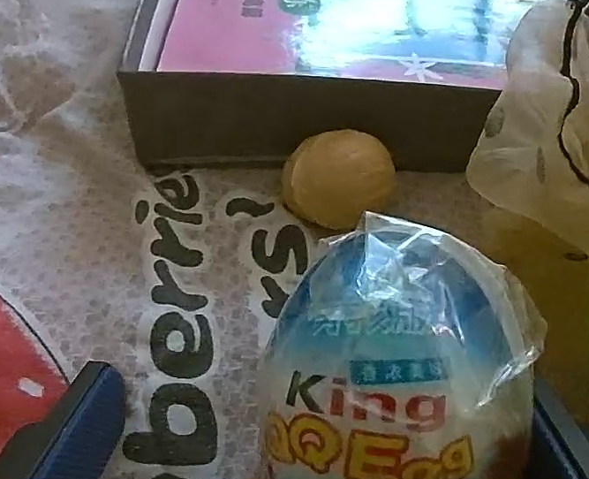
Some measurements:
Input: In the actual world, the spot at pixel (x=407, y=217) is how far from the spot at pixel (x=465, y=363)? Give it in cm. Digits only.
Output: 9
Input: Give a pixel on the wrapped King QQ Egg, and its distance along the optical axis in cm. Write "not visible" for anything that's not in the picture.
Output: (x=395, y=402), 8 cm
Input: Find an open grey box and give the pixel. Write "not visible" for anything that's not in the picture.
Output: (x=270, y=138)
